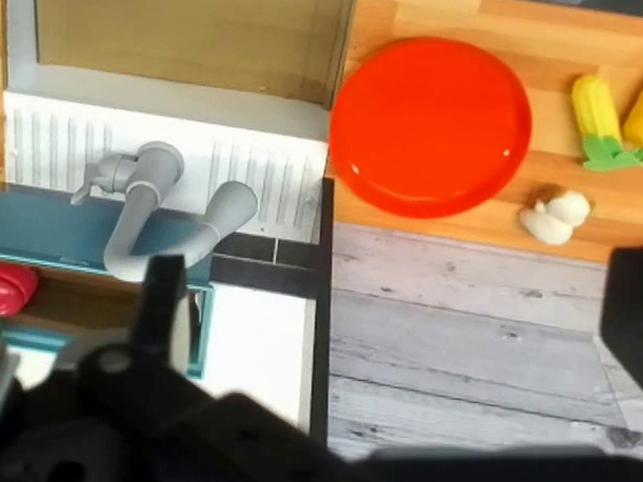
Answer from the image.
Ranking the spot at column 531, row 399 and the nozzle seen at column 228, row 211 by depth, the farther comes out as the nozzle seen at column 228, row 211.
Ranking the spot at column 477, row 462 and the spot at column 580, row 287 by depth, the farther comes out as the spot at column 580, row 287.
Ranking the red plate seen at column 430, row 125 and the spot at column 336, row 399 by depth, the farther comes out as the red plate seen at column 430, row 125.
